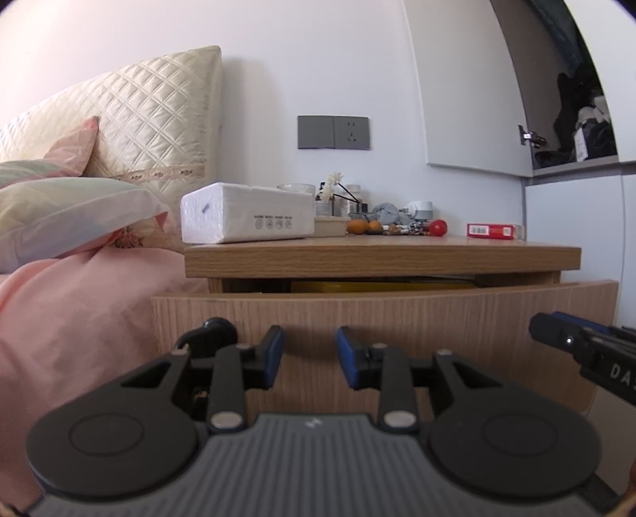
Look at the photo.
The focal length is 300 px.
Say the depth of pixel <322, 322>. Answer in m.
I'd estimate 0.16 meters.
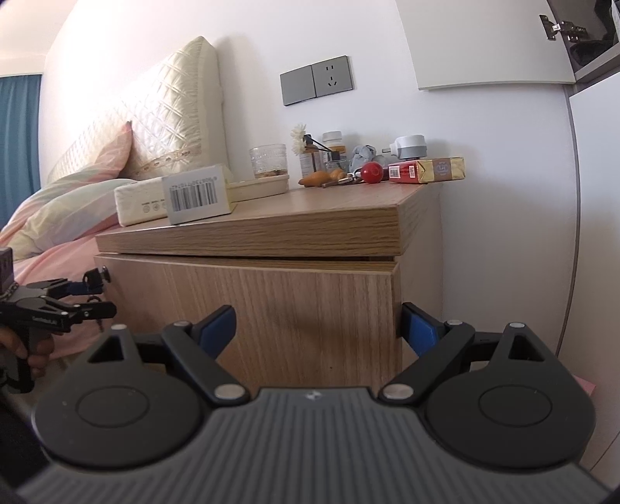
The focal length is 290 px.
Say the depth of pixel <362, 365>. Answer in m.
I'd estimate 0.12 meters.
